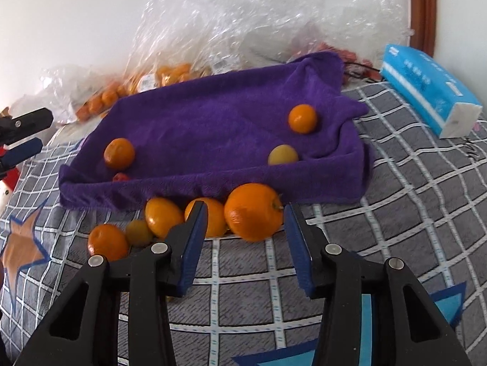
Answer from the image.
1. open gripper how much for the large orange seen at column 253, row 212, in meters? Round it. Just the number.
0.04
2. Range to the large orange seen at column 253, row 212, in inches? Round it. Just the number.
6
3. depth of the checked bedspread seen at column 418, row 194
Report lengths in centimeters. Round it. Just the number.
14
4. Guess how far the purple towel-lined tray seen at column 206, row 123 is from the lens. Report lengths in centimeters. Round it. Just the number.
28
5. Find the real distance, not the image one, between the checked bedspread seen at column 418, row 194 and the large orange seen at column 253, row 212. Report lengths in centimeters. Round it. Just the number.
15
